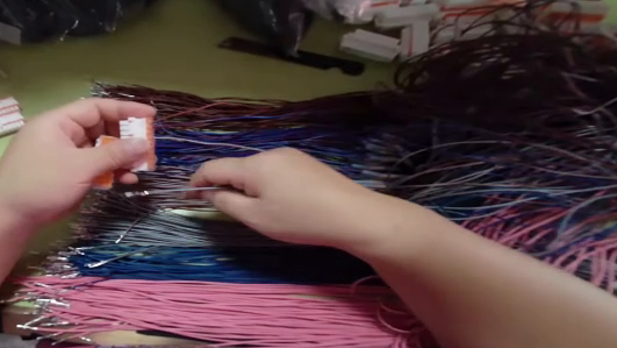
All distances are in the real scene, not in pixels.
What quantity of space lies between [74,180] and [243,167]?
10.3cm

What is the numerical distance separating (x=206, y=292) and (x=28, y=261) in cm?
15.2

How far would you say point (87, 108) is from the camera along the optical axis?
0.687 feet

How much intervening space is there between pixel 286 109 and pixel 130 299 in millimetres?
267

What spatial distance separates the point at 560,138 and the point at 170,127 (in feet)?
0.911

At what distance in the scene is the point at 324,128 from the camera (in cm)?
38.2

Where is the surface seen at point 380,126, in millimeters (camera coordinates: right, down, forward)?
(57, -54, 394)

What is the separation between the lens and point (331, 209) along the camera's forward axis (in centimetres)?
22.8

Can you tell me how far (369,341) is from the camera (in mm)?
303

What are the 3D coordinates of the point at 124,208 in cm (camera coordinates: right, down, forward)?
(-14.5, 3.3, 27.5)

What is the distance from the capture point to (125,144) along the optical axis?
21.2cm

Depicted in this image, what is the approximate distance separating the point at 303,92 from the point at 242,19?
0.376ft

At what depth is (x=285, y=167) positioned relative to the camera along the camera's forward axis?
226 millimetres

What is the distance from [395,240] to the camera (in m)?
0.233

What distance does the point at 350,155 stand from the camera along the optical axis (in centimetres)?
38.1

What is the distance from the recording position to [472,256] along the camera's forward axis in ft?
0.792

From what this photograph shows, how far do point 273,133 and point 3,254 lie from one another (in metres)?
0.271

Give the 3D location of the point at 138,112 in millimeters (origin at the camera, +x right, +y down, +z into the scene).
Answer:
(-103, -55, 225)
